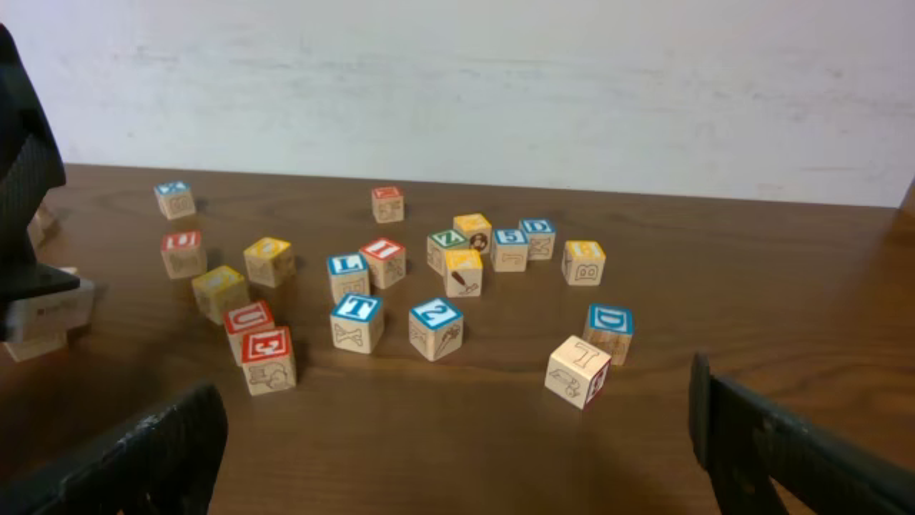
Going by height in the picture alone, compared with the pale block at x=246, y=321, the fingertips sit lower.
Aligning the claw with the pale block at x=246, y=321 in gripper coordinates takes 5.7 inches to the left and 4.1 inches down.
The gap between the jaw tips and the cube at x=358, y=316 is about 9.7 inches.
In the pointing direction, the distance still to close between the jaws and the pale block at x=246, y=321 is 8.0 inches.
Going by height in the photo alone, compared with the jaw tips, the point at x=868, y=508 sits lower.
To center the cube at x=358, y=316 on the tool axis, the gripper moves 2.7 inches to the left and 4.2 inches down.
